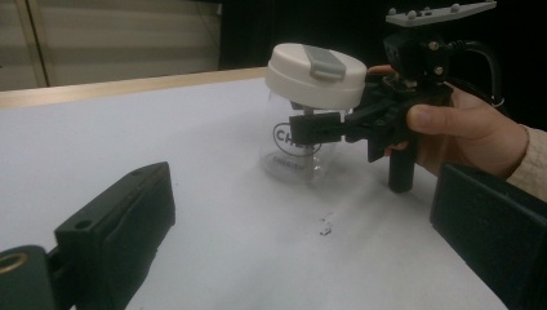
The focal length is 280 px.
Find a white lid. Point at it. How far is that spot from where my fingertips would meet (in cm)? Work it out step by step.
Where the fingertips would meet: at (297, 173), depth ≈ 11.4 cm
White lid: at (316, 75), depth ≈ 20.1 cm
Ahead = object depth - fingertip depth = 20.1 - 11.4 = 8.7 cm
Right of the fingertips ≈ 2.1 cm
Down from the fingertips ≈ -6.5 cm
Total distance = √(ahead² + right² + down²) = √(8.7² + 2.1² + (-6.5)²) = 11.1 cm
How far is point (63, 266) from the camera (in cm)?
5.6
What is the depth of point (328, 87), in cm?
20.6
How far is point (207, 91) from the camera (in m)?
0.426
